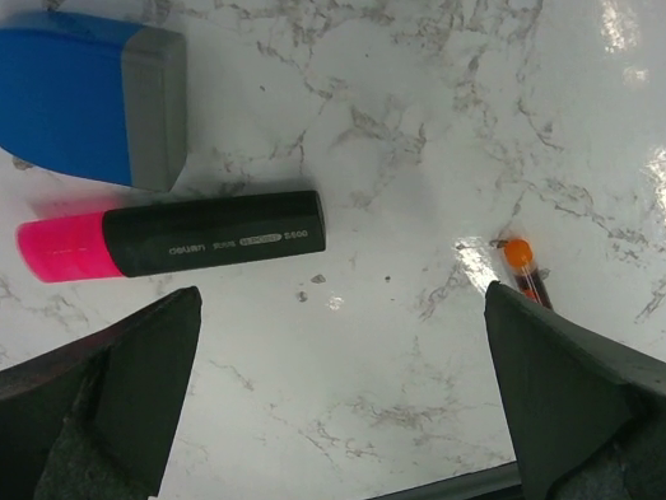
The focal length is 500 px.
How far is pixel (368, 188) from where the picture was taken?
17.1 cm

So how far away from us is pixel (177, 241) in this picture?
17.0 cm

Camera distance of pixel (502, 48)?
13.8 cm

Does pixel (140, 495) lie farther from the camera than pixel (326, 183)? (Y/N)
N

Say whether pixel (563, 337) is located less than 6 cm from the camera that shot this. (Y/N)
N

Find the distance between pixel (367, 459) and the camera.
29.6 cm

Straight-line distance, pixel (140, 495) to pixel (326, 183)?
10.4 cm

